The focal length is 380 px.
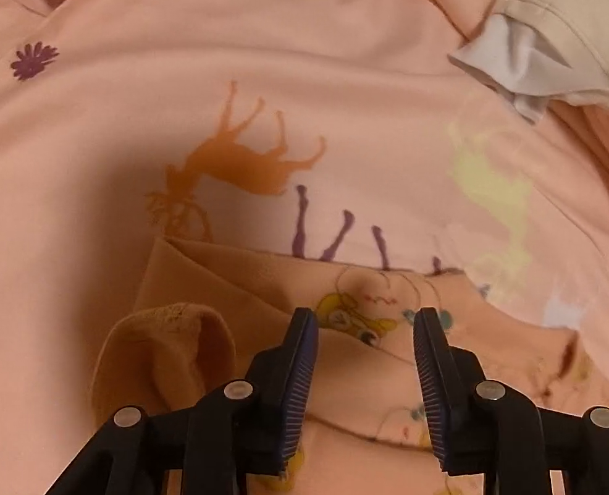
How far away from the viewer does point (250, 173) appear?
164 millimetres

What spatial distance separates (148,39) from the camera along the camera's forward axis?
14.9 cm

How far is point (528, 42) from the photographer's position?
0.620ft

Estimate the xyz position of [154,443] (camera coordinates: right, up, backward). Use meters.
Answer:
(-0.035, -0.043, -0.072)

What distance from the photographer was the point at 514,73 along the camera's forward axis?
7.91 inches

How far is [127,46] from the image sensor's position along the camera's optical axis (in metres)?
0.145

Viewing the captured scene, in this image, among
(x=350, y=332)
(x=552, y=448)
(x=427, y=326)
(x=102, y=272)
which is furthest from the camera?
(x=350, y=332)

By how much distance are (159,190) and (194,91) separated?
0.046 m

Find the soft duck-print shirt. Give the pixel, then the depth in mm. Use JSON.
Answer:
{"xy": [374, 448], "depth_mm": 150}

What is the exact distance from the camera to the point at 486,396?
7.0 cm

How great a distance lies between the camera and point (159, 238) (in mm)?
146

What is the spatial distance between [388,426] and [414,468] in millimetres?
28

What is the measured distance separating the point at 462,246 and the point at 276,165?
0.106 meters

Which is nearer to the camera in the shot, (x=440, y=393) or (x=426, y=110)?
(x=440, y=393)

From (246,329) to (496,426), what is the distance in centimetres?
9.8

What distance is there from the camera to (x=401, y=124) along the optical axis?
0.186 m

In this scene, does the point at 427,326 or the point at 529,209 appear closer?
the point at 427,326

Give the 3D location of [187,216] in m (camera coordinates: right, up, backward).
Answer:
(-0.050, 0.012, -0.155)
